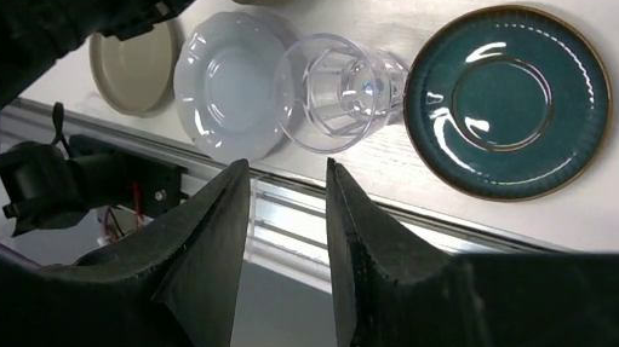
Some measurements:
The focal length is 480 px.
Q: Suppose the image is cut in two down the middle and only the right piece is saved. Is the teal plate located at [506, 103] in the saved piece?
A: yes
Q: Rotating the image by a half turn, which half holds the teal plate located at [506, 103], right or left?
A: left
